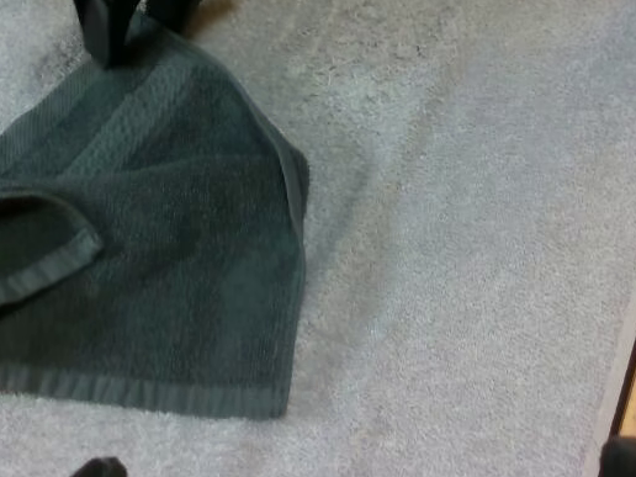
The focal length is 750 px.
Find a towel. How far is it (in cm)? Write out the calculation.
Position in the image: (162, 240)
Opposite edges: (102, 402), (115, 70)
Size in the image = √((115 − 102)² + (402 − 70)²) = 332 px
True size ≈ 15.0 cm
Depth = focal length × true size / size in the image = 750 × 15.0 / 332 = 33.9 cm
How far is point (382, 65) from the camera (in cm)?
36.4
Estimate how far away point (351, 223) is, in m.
0.333
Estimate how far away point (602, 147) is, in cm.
34.6
